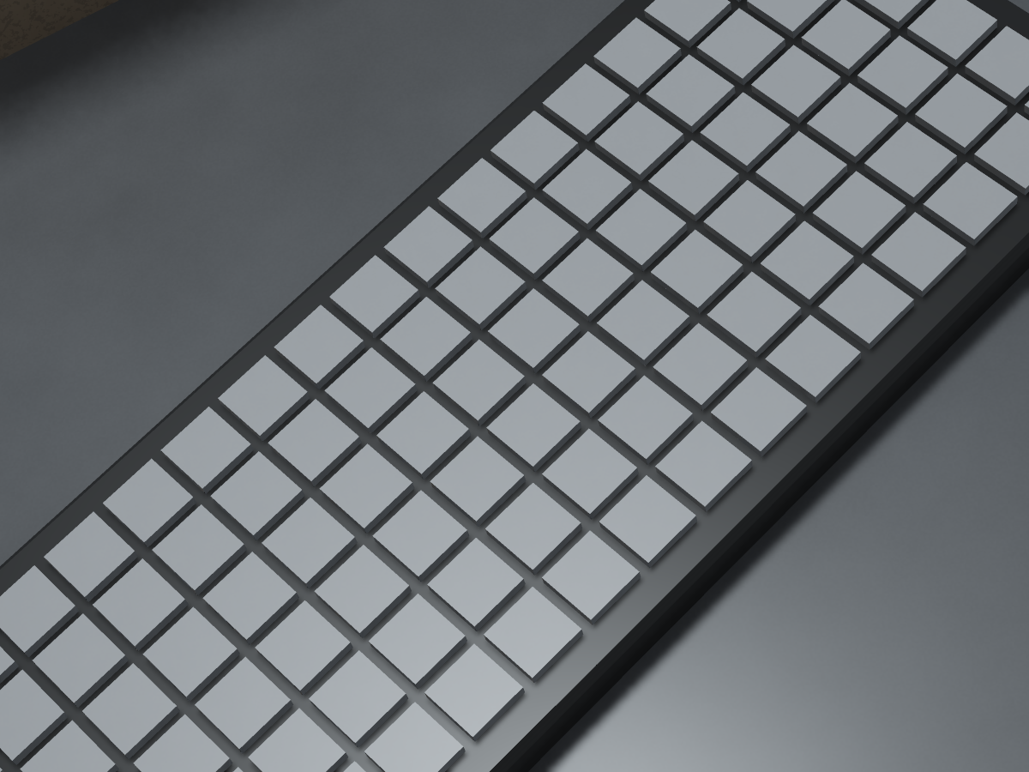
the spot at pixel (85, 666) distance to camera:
57.0 cm
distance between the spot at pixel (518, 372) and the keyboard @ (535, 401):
0.9 cm
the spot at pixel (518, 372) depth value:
59.0 cm
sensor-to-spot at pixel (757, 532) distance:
57.2 cm
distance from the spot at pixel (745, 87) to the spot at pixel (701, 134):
1.9 cm
